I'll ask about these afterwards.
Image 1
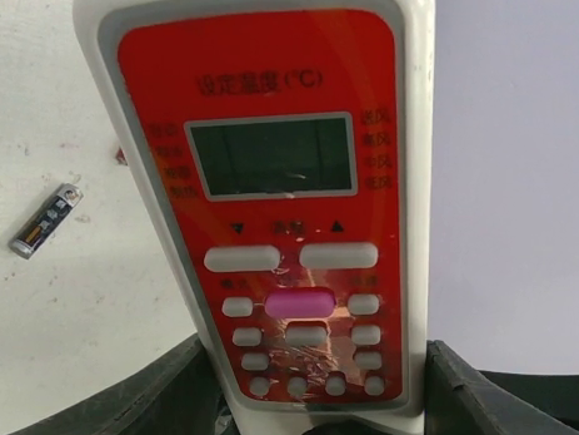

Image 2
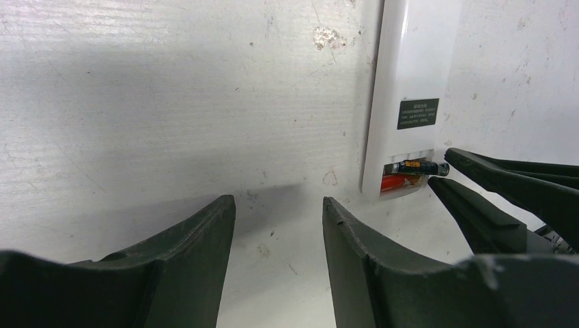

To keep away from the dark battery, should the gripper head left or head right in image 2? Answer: Left.
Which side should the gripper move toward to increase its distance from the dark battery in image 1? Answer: Right.
